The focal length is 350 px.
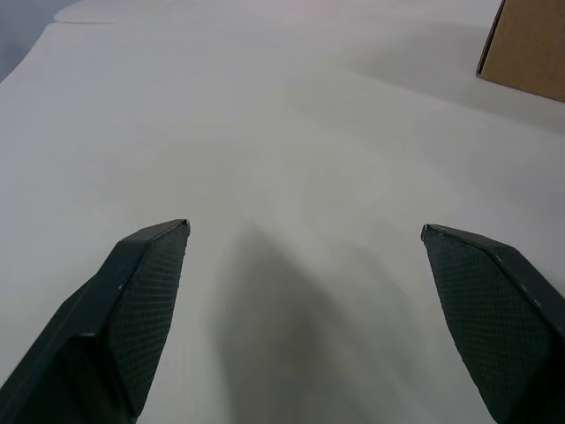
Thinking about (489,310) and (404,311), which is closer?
(489,310)

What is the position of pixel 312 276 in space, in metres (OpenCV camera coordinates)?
(0.011, 0.022, 0.118)

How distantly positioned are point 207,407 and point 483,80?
0.730ft

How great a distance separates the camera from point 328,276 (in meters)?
0.118

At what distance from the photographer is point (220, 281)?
12.0 cm

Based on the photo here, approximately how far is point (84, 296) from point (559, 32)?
0.758ft

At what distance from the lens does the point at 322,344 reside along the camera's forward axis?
0.103 metres

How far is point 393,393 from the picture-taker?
0.299 feet

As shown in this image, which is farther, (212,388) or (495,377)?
(212,388)

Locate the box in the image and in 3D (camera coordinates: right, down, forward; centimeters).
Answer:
(528, 49), at (13.3, -8.8, 18.4)

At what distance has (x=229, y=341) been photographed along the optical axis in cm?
10.5

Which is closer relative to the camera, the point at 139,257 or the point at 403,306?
the point at 139,257

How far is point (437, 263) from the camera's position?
9.4cm

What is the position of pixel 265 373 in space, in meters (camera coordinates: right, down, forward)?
(-0.005, 0.046, 0.099)

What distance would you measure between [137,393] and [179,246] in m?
0.039

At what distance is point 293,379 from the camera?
0.098 metres

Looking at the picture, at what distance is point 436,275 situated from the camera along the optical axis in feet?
0.307

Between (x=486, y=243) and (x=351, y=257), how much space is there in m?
0.050
